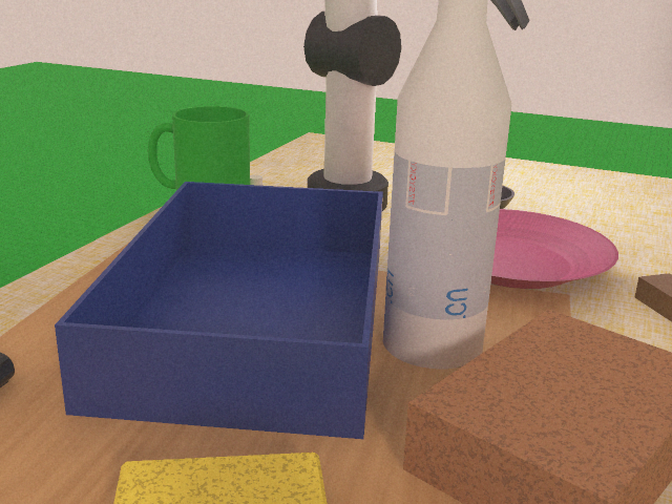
Query: Determine whether the mug @ (206, 146) is positioned at a distance of less than 1m from the camera.
Result: Yes
Query: Please report the distance between the lens and the bin @ (235, 289). Measure in m.
Result: 0.656m
Query: Can you tell me whether the point at (523, 361) or the plate @ (547, 251) is closer to the camera?
Result: The point at (523, 361)
Query: Please compute the straight-line distance between the mug @ (206, 146) and the bin @ (235, 289). Measure in m.
Result: 0.193m
Query: Can you tell how far the point at (471, 53) is from the camera in m?
Result: 0.481m
Query: please estimate depth for the point at (356, 5)
Measure in m.
Result: 0.763m
Query: The point at (119, 351) closer than 0.2m to the lens?
Result: No
Query: does the point at (195, 273) sit further than 1m away from the lens
Result: No
